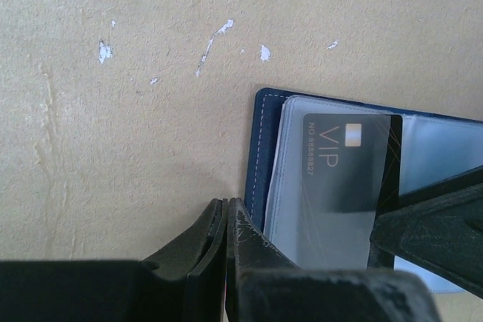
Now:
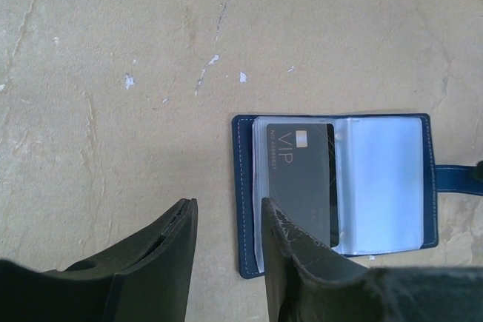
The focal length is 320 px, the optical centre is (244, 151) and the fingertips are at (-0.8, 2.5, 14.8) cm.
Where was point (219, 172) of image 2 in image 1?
[222, 181]
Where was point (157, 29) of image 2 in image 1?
out of view
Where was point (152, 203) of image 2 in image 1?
[130, 218]
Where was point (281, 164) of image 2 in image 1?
[321, 168]
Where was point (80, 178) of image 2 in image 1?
[34, 181]
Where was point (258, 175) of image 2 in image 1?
[279, 174]
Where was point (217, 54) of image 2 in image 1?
[231, 18]
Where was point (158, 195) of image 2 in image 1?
[138, 207]
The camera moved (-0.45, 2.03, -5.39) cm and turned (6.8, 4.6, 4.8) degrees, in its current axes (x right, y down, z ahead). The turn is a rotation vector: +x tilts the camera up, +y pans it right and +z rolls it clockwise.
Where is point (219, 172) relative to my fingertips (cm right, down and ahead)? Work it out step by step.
Same point in image 1: (222, 181)
Lens distortion: small
Without the rotation = (222, 181) rotated by (-6.8, -4.6, -4.8) degrees = (200, 223)
Shift in y = 223 - 172 = 51 px
Pixels from centre = 223 - 151 = 72 px
Depth = (focal length * move down - pixels from centre * move ahead) / shift = (320 * 2.03 - 72 * (-5.39)) / 51 = (649.6 - (-388.08)) / 51 = 1037.68 / 51 = 20.3 cm
Right of the camera = (x - centre x) * depth / focal length = (219 - 244) * 20.3 / 320 = -1.6 cm
Down from the camera = (y - centre y) * depth / focal length = (172 - 151) * 20.3 / 320 = 1.3 cm
From the fingertips = (right, down, depth) - fingertips = (-1.6, 1.3, 20.3) - (-0.8, 2.5, 14.8) = (-0.8, -1.2, 5.5) cm
Would the fingertips close on that exact spot? no
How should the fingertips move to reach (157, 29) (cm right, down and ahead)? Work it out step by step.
Same point in image 1: out of view, so can't triangulate
Depth by eye ≈ 19.2 cm
Right of the camera = (x - centre x) * depth / focal length = (157 - 244) * 19.2 / 320 = -5.2 cm
Down from the camera = (y - centre y) * depth / focal length = (29 - 151) * 19.2 / 320 = -7.3 cm
From the fingertips = (right, down, depth) - fingertips = (-5.2, -7.3, 19.2) - (-0.8, 2.5, 14.8) = (-4.4, -9.8, 4.4) cm
Would the fingertips close on that exact spot? no
